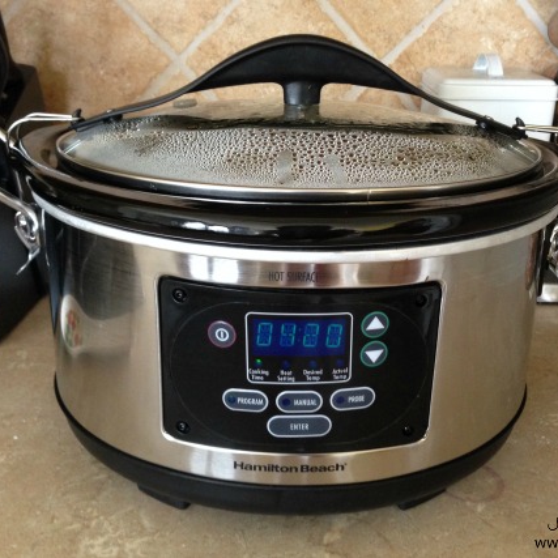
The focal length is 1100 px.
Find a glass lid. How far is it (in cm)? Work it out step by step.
Location: (292, 152)
Edge pixels: (56, 144), (539, 152)
Size in pixels = √((539 - 56)² + (152 - 144)²) = 483 px
Physical size ≈ 28.7 cm
Distance from the camera = focal length · physical size / size in pixels = 1100 · 28.7 / 483 = 65.4 cm
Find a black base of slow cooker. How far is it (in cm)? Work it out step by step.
Location: (284, 495)
Edge pixels: (76, 437), (476, 468)
Size in pixels = √((476 - 76)² + (468 - 437)²) = 401 px
Physical size ≈ 23.8 cm
Distance from the camera = focal length · physical size / size in pixels = 1100 · 23.8 / 401 = 65.3 cm
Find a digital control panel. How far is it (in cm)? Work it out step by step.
Location: (298, 365)
Edge pixels: (162, 365), (431, 365)
Size in pixels = 431 - 162 = 269 px
Physical size ≈ 15.3 cm
Distance from the camera = focal length · physical size / size in pixels = 1100 · 15.3 / 269 = 62.6 cm
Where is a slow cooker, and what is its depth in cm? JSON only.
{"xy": [289, 281], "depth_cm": 59.6}
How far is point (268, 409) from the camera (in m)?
0.625
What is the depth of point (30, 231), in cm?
71.1
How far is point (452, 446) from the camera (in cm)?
66.5
